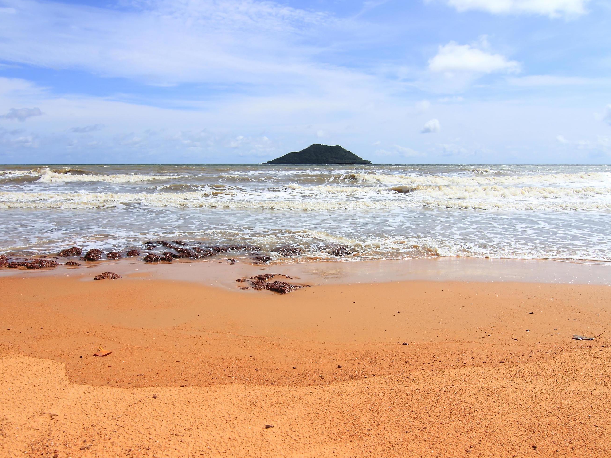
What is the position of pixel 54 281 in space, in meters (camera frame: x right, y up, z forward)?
(-3.36, -0.70, 5.13)

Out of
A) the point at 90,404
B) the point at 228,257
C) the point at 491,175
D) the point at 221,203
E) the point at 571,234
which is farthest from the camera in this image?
the point at 491,175

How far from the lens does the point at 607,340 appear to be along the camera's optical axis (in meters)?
3.44

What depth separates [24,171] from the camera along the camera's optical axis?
3123cm

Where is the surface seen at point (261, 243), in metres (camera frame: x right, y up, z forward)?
(-0.84, -0.28, 7.49)

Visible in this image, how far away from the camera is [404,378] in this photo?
2.66 m

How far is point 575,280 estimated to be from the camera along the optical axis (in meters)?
5.34

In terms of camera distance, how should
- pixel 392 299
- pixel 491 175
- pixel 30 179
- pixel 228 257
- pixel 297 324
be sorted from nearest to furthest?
1. pixel 297 324
2. pixel 392 299
3. pixel 228 257
4. pixel 30 179
5. pixel 491 175

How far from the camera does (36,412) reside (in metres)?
2.07

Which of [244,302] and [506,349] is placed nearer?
[506,349]

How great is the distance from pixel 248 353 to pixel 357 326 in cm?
113

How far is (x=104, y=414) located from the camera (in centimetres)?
209

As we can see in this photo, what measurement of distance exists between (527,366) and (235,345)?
85.8 inches

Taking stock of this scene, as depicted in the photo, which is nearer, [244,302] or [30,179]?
[244,302]

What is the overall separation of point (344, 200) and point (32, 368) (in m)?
12.7

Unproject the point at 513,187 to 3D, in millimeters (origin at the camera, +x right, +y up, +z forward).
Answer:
(9918, 1974, 19410)

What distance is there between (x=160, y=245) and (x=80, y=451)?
5.78 m

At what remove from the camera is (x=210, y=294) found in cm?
463

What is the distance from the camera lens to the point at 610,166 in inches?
2364

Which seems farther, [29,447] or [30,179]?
[30,179]

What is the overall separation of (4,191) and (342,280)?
19.4 m

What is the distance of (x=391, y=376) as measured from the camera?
2.70 m

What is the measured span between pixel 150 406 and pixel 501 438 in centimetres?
187
